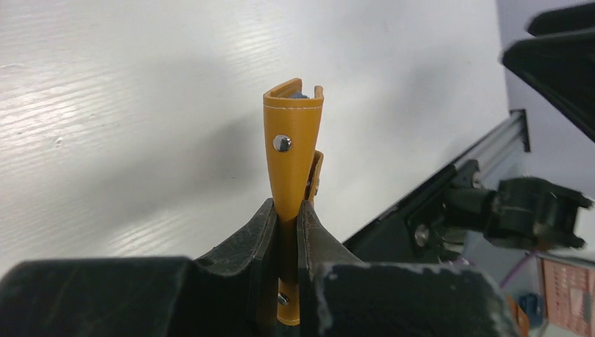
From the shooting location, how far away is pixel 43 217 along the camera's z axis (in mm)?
194

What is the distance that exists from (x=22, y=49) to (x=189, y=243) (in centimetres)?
16.7

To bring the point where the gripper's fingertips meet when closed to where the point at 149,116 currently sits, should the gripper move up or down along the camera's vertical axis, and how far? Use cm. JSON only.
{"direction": "up", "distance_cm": 5.8}

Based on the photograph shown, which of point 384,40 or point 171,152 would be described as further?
point 384,40

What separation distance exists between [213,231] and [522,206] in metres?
0.338

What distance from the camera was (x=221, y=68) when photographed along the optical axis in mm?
253

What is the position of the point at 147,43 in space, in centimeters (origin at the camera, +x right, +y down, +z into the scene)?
(-11.3, -9.4, 22.1)

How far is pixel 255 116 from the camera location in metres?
0.274

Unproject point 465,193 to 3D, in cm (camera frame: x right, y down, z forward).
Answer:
(22.7, 2.9, 41.9)

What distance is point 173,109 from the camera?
0.234 metres

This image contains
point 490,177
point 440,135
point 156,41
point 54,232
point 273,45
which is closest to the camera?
point 54,232

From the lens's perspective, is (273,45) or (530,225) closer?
(273,45)

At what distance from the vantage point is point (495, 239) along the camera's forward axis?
1.208 feet

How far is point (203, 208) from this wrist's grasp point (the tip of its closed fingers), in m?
0.129

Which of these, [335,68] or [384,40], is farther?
[384,40]

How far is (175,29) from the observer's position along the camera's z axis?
23.1 cm

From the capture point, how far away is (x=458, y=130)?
1.545ft

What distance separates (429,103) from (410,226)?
0.563 feet

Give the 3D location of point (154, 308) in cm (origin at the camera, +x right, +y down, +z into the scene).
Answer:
(-1.5, 1.4, 3.1)

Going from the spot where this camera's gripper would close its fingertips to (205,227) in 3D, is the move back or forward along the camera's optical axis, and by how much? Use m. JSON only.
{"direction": "forward", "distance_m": 0.105}

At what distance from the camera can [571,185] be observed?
1.943 ft

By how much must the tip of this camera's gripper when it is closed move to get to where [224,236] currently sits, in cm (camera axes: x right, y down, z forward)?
(-6.2, 4.0, 11.6)

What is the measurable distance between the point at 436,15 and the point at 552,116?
343mm

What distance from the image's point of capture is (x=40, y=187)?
0.629 feet

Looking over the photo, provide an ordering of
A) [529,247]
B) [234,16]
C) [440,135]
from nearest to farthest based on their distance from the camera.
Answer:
[234,16] < [529,247] < [440,135]

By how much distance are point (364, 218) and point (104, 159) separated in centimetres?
26.9

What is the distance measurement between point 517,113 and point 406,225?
398mm
